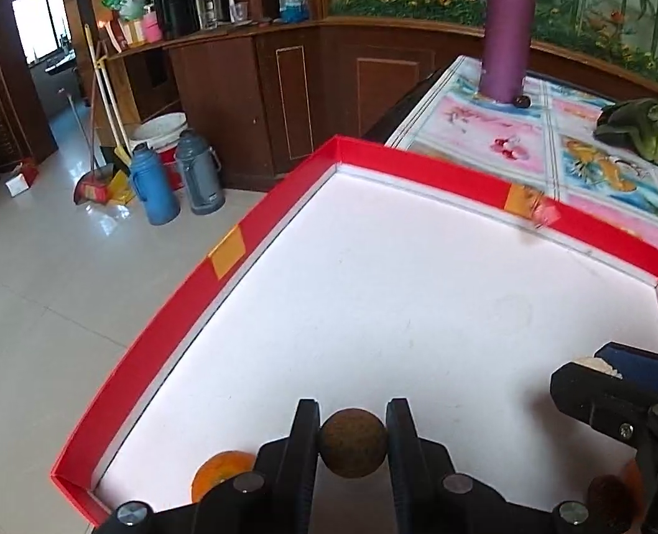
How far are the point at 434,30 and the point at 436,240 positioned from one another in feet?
3.870

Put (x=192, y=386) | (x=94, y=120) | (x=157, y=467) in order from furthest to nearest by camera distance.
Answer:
1. (x=94, y=120)
2. (x=192, y=386)
3. (x=157, y=467)

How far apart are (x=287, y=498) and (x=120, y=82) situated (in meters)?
2.038

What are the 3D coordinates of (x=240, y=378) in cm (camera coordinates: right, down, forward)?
(-3.9, 4.9, 16.1)

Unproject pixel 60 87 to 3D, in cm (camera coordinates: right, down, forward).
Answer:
(-262.9, -185.1, 276.3)

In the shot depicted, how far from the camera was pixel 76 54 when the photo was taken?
1442mm

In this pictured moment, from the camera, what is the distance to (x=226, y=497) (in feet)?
0.223

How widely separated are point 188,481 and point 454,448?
109 millimetres

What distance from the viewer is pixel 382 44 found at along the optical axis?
1168 mm

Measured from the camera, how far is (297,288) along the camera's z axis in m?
0.198

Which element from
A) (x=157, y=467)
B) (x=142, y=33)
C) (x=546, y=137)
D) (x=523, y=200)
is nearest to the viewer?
(x=157, y=467)

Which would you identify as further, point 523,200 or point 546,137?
point 546,137

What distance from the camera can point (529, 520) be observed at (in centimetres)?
5.9

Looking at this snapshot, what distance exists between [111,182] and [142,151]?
566 millimetres

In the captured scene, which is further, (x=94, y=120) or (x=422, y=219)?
(x=94, y=120)

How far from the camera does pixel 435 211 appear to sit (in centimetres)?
24.4

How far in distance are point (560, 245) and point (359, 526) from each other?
213mm

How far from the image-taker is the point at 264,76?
1.275 metres

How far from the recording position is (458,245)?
22.0 centimetres

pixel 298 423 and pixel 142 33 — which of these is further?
pixel 142 33

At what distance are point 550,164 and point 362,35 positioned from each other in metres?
1.118

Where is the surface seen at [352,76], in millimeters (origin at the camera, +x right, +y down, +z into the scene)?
(77, -714, 1298)

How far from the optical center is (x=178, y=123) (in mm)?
1560
